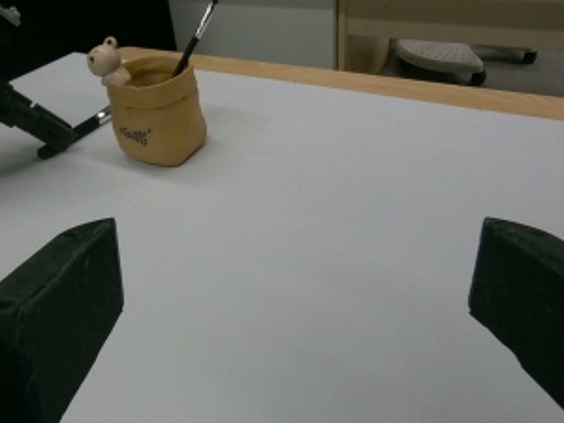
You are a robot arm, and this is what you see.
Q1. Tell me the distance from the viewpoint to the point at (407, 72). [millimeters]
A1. Somewhere near 1944 millimeters.

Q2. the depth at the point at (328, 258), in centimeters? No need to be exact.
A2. Close to 27 centimeters.

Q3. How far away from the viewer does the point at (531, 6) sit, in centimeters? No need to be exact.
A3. 120 centimeters.

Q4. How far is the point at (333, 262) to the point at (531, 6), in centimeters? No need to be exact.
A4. Just about 131 centimeters.

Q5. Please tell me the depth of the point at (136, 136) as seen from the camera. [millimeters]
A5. It's about 344 millimeters away.

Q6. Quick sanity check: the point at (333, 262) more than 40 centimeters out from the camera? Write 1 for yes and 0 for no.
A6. 0

